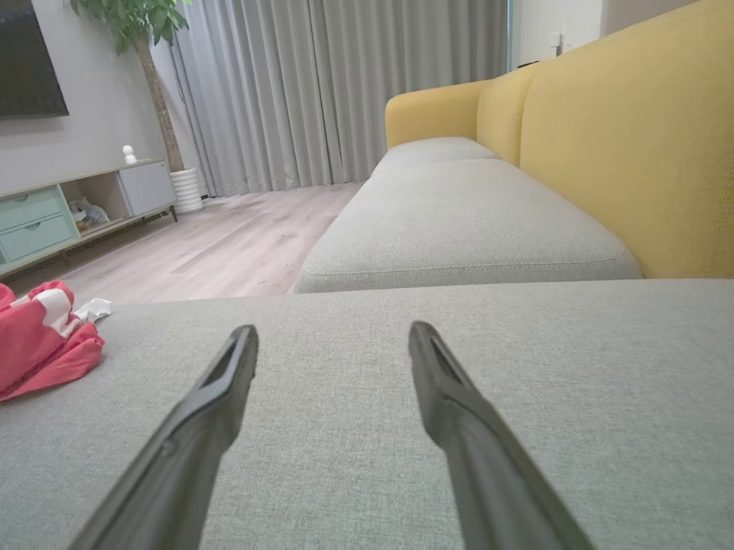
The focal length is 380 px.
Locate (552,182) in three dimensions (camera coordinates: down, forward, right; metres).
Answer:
(-0.254, 1.113, 0.507)

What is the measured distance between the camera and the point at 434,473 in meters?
0.211

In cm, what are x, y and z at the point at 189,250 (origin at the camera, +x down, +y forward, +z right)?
(-14.6, 216.9, -105.7)

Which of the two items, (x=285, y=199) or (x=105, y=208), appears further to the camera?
(x=285, y=199)

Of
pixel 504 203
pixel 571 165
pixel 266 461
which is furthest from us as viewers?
pixel 571 165

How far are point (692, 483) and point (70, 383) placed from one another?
18.58 inches

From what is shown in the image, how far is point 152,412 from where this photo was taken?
27.7cm

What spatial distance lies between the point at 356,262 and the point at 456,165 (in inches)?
35.80

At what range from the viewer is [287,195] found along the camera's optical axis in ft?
11.372

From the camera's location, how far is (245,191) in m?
3.929

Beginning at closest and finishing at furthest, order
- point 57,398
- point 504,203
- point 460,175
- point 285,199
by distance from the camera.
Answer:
point 57,398 → point 504,203 → point 460,175 → point 285,199

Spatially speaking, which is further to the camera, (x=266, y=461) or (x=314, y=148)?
(x=314, y=148)

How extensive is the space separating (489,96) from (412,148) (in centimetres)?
47.0

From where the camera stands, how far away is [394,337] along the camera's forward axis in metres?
0.345

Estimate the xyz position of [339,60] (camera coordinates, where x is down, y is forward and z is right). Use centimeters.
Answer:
(-187.2, 342.5, -25.2)

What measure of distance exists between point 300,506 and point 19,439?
0.249 meters

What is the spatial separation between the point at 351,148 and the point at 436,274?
3276 mm

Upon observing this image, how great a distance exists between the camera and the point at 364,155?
12.079 ft

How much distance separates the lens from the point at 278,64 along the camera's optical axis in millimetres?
3487

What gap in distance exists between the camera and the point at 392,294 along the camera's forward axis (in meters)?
0.449

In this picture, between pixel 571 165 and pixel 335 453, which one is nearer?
pixel 335 453

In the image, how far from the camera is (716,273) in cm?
53.7

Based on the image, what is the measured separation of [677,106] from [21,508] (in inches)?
33.49
